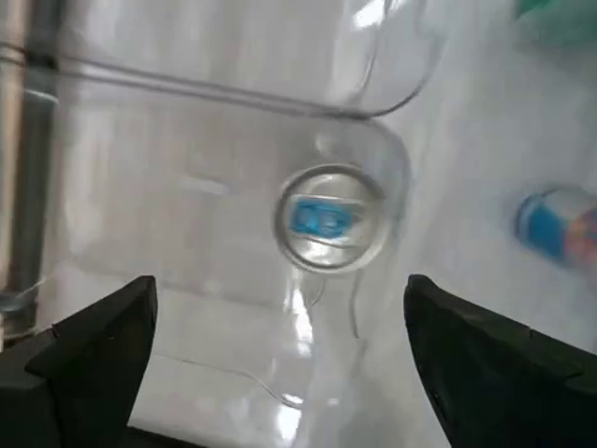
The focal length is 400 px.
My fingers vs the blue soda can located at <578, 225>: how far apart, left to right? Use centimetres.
right by 19
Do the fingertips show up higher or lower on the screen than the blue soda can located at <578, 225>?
lower
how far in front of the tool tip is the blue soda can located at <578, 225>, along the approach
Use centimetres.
13
